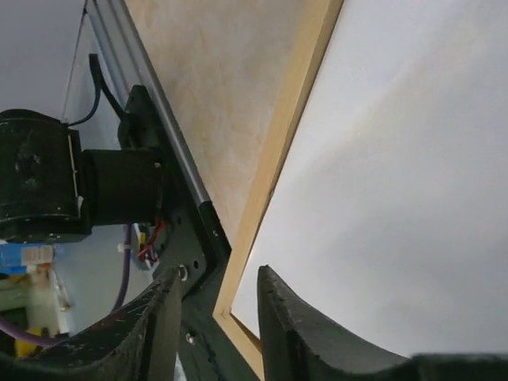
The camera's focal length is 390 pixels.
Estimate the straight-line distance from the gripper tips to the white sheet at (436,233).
3.4 inches
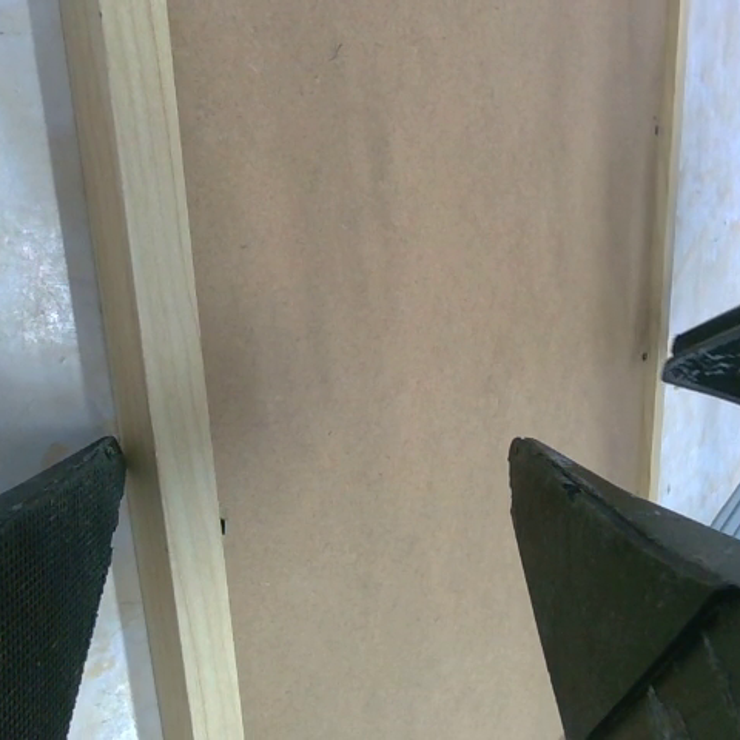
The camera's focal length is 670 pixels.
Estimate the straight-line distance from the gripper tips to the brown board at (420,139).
4.4 inches
